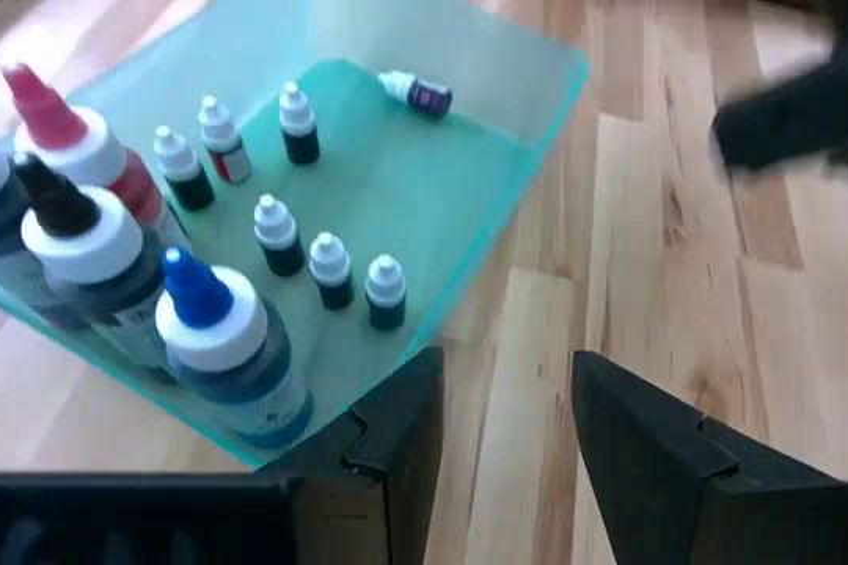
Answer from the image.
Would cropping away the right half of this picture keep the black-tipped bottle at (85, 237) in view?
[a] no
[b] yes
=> b
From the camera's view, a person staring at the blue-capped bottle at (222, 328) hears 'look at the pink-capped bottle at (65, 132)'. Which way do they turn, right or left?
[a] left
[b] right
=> a
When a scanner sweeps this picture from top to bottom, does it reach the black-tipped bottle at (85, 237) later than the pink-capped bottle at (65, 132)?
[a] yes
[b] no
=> a
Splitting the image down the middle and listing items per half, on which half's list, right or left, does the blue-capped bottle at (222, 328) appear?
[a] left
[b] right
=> a
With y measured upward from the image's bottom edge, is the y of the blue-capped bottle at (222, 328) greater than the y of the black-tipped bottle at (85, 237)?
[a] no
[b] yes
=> a
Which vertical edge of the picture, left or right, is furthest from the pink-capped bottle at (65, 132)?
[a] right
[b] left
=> a
